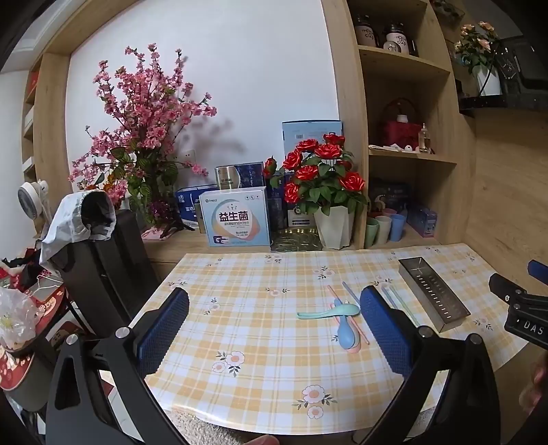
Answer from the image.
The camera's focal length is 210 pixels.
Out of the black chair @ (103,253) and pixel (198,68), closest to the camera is the black chair @ (103,253).
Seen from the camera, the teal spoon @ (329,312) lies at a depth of 449 millimeters.
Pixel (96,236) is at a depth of 543 millimeters.
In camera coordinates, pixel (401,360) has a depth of 61 millimeters.
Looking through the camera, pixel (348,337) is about 357 millimeters away.
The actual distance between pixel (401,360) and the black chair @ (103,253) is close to 818 millimeters.
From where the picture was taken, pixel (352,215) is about 731 millimeters away.
